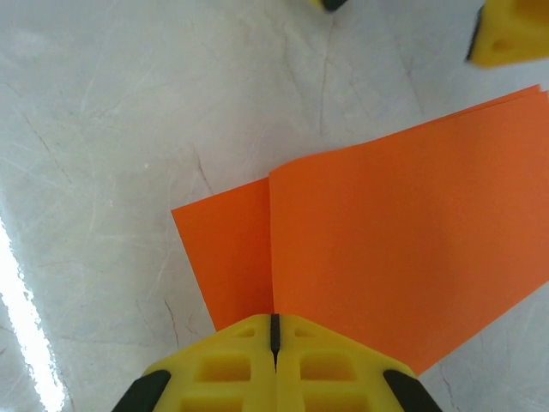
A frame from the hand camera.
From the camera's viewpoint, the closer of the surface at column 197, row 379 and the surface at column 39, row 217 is the surface at column 197, row 379.
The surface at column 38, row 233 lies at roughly one hundred six millimetres from the camera.
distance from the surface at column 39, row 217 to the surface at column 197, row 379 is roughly seventy-eight millimetres
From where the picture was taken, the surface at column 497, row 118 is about one hundred sixty millimetres away.
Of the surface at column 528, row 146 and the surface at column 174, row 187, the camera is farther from the surface at column 528, row 146.
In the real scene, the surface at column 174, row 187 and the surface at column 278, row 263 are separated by forty-eight millimetres, point to point.
